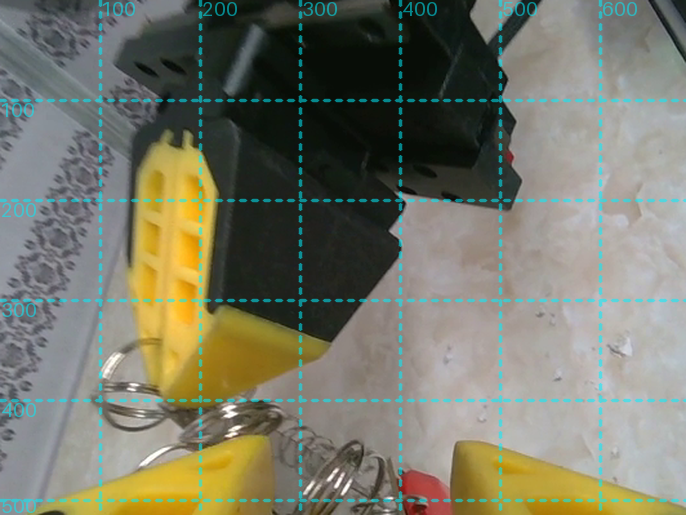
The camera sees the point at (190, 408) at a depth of 13.5 cm.
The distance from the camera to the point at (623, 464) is 27.0 cm.
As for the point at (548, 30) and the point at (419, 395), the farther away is the point at (548, 30).
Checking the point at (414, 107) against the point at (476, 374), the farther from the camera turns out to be the point at (476, 374).
